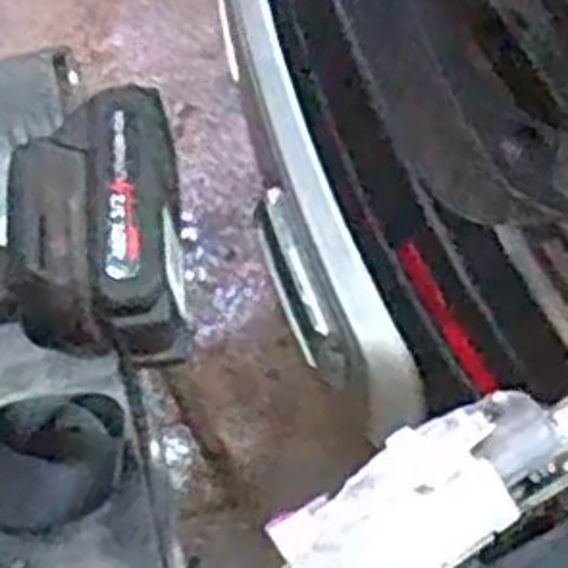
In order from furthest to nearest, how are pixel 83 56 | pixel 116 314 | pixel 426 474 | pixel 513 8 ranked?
pixel 83 56, pixel 513 8, pixel 116 314, pixel 426 474

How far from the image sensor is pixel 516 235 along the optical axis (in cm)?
97.8

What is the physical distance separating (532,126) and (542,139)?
0.054 feet

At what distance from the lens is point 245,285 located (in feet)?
4.984

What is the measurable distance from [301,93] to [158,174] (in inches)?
24.24

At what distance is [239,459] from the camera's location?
1399 mm

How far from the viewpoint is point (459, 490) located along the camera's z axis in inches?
13.19

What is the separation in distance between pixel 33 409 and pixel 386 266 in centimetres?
60.2

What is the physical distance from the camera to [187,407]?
1.406 metres

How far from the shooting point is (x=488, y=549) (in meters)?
0.334

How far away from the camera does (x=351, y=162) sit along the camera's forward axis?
42.87 inches

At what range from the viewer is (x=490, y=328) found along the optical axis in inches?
41.28

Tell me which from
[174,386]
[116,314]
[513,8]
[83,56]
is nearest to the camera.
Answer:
[116,314]

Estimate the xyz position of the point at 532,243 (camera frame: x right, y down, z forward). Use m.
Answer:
(0.207, -0.034, 0.971)

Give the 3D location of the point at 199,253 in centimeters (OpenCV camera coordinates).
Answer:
(-10.8, -4.0, 154.4)

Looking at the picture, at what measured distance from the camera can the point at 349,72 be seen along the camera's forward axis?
1.075m

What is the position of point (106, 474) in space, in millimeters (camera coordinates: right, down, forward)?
(-78, 84, 534)

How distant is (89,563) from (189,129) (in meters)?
1.113

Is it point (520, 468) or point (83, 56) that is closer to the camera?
point (520, 468)

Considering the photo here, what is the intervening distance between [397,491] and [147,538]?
0.218 meters

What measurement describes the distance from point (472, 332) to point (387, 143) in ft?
0.617

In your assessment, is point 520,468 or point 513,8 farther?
point 513,8
